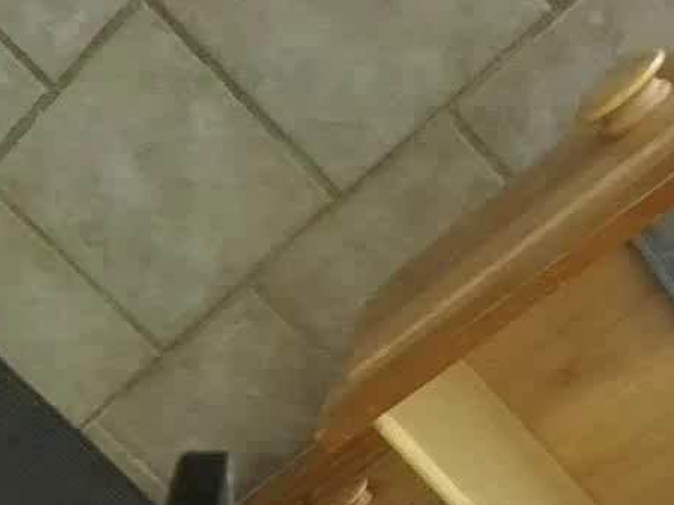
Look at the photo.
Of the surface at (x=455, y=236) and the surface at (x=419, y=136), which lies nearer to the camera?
Going with the surface at (x=455, y=236).

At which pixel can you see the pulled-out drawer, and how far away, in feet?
(x=519, y=269), 1.5ft

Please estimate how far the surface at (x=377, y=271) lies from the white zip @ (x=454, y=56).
I can't spot any white zip.

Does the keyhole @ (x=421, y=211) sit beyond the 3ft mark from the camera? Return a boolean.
I don't see the keyhole anywhere in the frame.

